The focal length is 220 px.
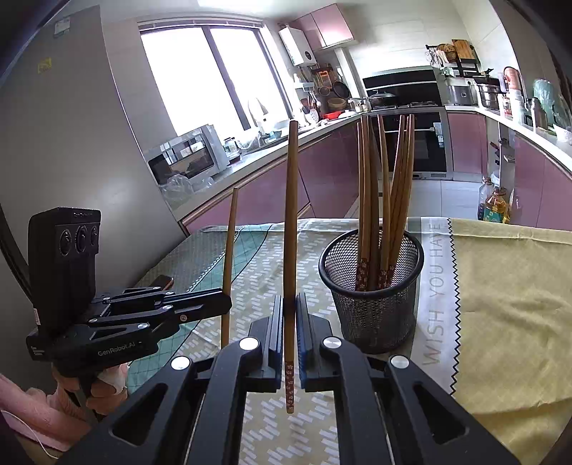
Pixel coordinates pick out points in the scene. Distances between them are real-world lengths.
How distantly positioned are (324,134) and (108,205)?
1378 millimetres

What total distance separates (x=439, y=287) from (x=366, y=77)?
8.981ft

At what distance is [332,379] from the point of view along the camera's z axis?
0.215 ft

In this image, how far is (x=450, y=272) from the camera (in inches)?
8.68

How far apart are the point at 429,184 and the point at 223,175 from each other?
79.16 inches

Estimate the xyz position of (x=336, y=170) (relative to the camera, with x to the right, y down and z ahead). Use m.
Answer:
(0.372, -0.583, 1.547)

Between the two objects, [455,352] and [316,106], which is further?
[316,106]

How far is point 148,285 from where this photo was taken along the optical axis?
0.45 metres

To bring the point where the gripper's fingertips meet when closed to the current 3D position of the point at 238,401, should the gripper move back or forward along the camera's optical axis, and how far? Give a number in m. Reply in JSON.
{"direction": "back", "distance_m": 0.074}

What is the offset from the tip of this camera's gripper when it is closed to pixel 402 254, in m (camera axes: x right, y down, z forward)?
(0.103, -0.031, 0.050)

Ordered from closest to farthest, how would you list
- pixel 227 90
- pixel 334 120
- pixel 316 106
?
pixel 227 90, pixel 334 120, pixel 316 106

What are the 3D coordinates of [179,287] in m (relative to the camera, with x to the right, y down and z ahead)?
(-0.226, 0.083, 0.415)

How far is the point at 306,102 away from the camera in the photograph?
6.429 ft

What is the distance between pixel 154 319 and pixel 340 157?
67.90 inches

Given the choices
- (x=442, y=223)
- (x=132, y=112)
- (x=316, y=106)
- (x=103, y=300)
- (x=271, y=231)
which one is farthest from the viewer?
(x=316, y=106)

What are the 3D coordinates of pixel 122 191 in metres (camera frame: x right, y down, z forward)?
(-0.438, -0.150, 0.451)

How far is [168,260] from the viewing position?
1.692 ft

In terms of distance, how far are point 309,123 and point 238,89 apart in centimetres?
84.0

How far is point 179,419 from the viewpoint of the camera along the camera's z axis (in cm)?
4.6

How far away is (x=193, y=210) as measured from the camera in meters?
0.73

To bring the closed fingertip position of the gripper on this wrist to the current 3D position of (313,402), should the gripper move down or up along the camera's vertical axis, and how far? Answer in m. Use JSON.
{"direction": "down", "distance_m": 0.109}

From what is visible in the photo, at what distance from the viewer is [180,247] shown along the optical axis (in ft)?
1.79

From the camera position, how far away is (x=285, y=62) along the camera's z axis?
1.73 meters

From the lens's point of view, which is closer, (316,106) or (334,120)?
(334,120)

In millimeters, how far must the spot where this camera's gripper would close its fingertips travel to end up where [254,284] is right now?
224

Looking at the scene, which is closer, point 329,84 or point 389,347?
point 389,347

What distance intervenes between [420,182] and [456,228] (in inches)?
83.20
